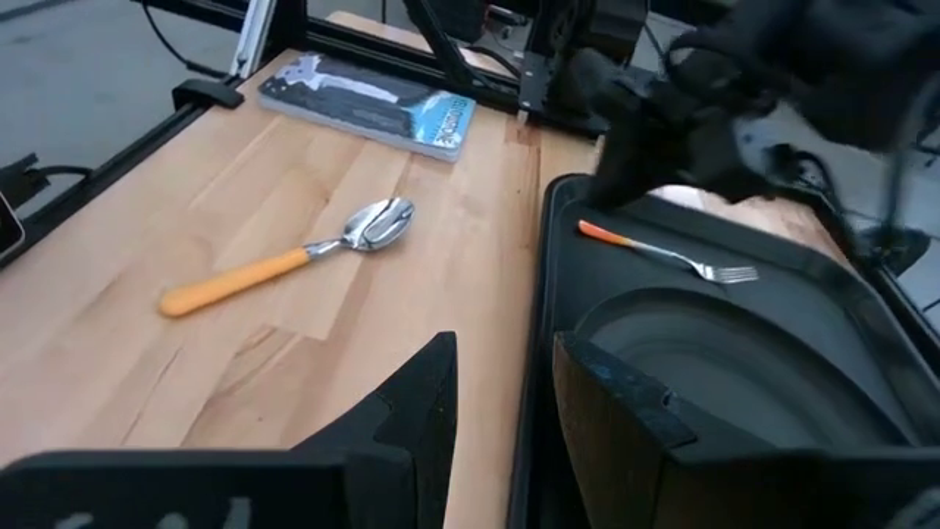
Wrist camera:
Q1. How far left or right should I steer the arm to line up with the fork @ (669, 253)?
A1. Right by 19.0 cm

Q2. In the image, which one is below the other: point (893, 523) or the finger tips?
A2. Point (893, 523)

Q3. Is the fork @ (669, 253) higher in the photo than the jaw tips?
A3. Yes

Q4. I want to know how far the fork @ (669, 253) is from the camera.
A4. About 47.3 cm

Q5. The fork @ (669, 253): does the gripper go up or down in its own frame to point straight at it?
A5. Down

